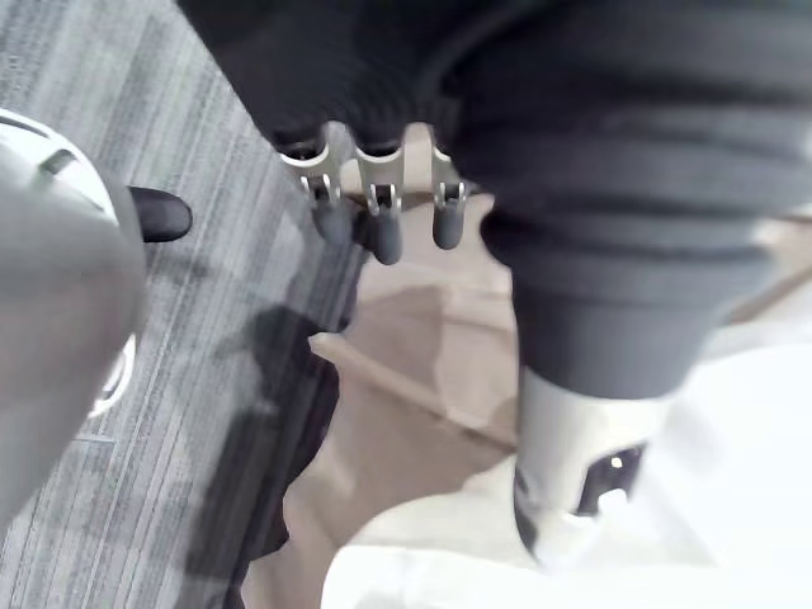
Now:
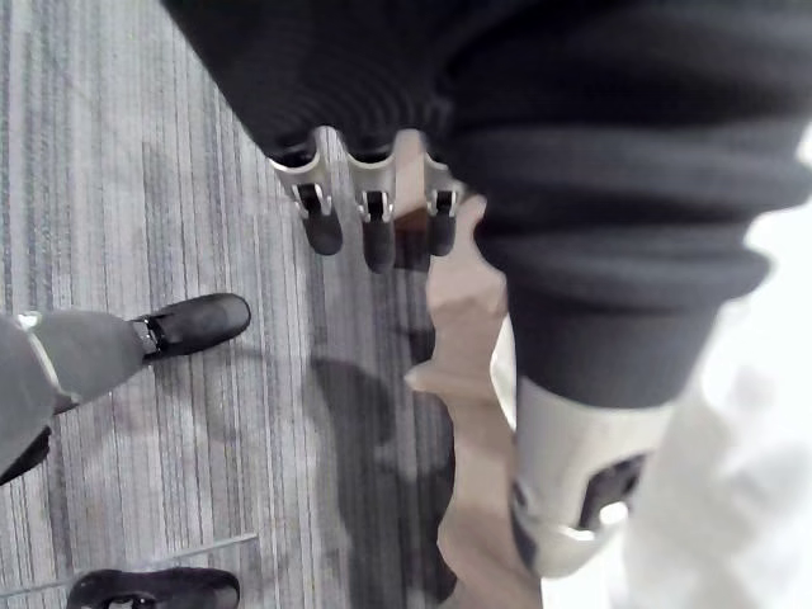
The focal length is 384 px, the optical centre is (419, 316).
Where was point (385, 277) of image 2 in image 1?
[340, 247]
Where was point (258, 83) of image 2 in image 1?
on the gripper
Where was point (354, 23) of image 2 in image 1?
on the gripper
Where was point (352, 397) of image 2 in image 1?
[264, 345]
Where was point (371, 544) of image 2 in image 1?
[227, 490]
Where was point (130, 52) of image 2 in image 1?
out of view
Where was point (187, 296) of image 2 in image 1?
[132, 182]
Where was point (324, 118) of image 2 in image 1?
on the gripper
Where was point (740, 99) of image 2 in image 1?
on the gripper
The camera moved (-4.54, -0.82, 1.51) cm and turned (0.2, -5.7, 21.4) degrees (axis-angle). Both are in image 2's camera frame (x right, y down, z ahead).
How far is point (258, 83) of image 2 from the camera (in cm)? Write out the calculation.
Same point in image 1: it moves with the camera, so can't triangulate
Depth by eye: about 8.0 cm
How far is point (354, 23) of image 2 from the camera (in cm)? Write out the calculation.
Same point in image 1: it moves with the camera, so can't triangulate
Depth by eye: about 6.2 cm
